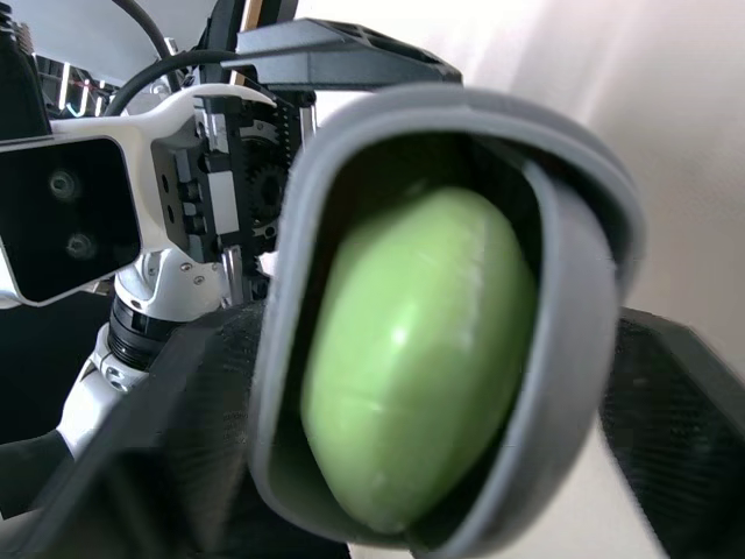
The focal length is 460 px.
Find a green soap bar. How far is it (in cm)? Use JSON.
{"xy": [425, 326], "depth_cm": 5.3}
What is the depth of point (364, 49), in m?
0.092
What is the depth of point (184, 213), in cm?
14.7
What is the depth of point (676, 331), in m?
0.070
